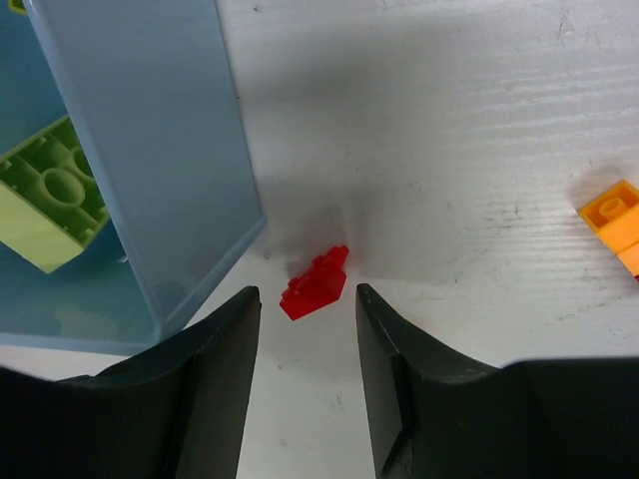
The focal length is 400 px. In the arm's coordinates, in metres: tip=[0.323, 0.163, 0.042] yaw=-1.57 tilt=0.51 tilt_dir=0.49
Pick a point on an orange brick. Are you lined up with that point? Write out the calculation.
Orange brick: at (611, 212)
Where the gripper would land: (312, 285)
Offset right in the image ≈ 0.094 m
Offset up in the image ≈ 0.038 m
Image right, in the arm's axes = (cos(yaw), sin(yaw)) = (cos(-1.57), sin(-1.57)) = (0.001, -1.000)
Image up, in the arm's axes = (-sin(yaw), cos(yaw)) = (1.000, 0.001)
Move = offset right * image right + offset up * image up = 0.094 * (0.001, -1.000) + 0.038 * (1.000, 0.001) = (0.038, -0.094) m
Goal = tip + move = (0.323, 0.163) + (0.038, -0.094) = (0.361, 0.069) m
Distance to move = sqrt(0.038^2 + (-0.094)^2) = 0.101 m
Lined up (within 0.02 m)? 0.101 >= 0.02, so no
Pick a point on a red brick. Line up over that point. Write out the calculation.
Red brick: at (317, 284)
Where the gripper would land: (312, 285)
Offset right in the image ≈ 0.002 m
Offset up in the image ≈ 0.000 m
Image right, in the arm's axes = (cos(yaw), sin(yaw)) = (cos(-1.57), sin(-1.57)) = (0.001, -1.000)
Image up, in the arm's axes = (-sin(yaw), cos(yaw)) = (1.000, 0.001)
Move = offset right * image right + offset up * image up = 0.002 * (0.001, -1.000) + 0.000 * (1.000, 0.001) = (0.000, -0.002) m
Goal = tip + move = (0.323, 0.163) + (0.000, -0.002) = (0.323, 0.161) m
Distance to move = sqrt(0.000^2 + (-0.002)^2) = 0.002 m
Lined up to begin with (within 0.02 m)? 0.002 < 0.02, so yes
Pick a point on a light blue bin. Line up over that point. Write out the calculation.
Light blue bin: at (151, 140)
Where the gripper would land: (312, 285)
Offset right in the image ≈ -0.025 m
Offset up in the image ≈ 0.064 m
Image right, in the arm's axes = (cos(yaw), sin(yaw)) = (cos(-1.57), sin(-1.57)) = (0.001, -1.000)
Image up, in the arm's axes = (-sin(yaw), cos(yaw)) = (1.000, 0.001)
Move = offset right * image right + offset up * image up = -0.025 * (0.001, -1.000) + 0.064 * (1.000, 0.001) = (0.064, 0.025) m
Goal = tip + move = (0.323, 0.163) + (0.064, 0.025) = (0.387, 0.188) m
Distance to move = sqrt(0.064^2 + 0.025^2) = 0.069 m
Lined up to begin with (within 0.02 m)? 0.069 >= 0.02, so no
